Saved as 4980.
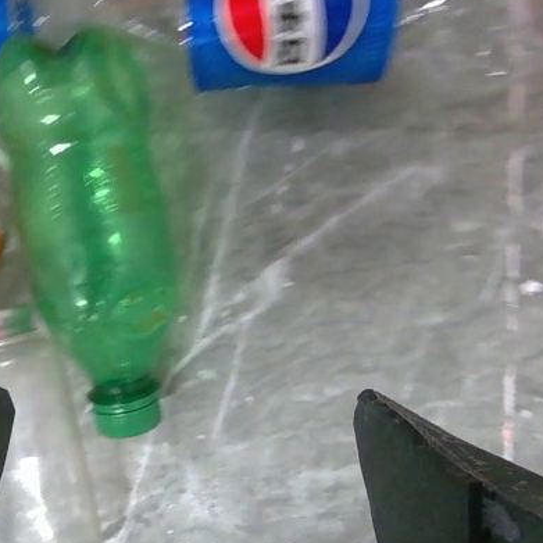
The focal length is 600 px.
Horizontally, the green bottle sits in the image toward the left.
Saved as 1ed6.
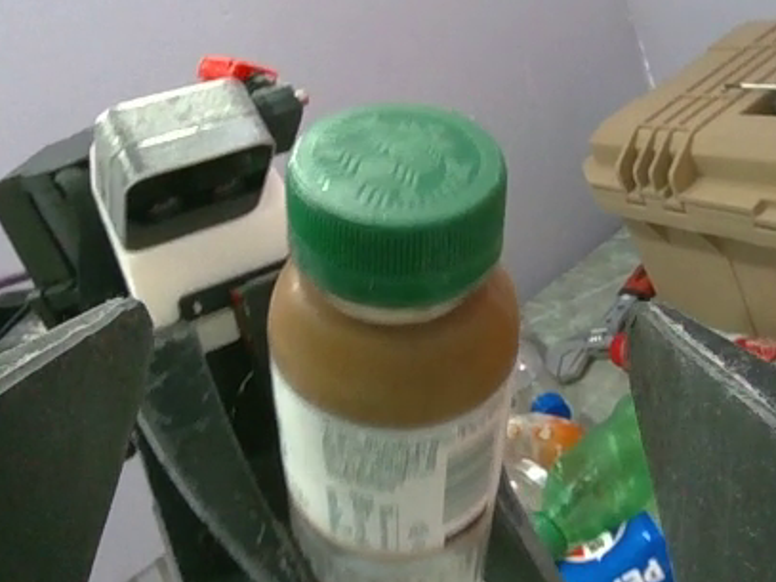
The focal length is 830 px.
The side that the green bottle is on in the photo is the right.
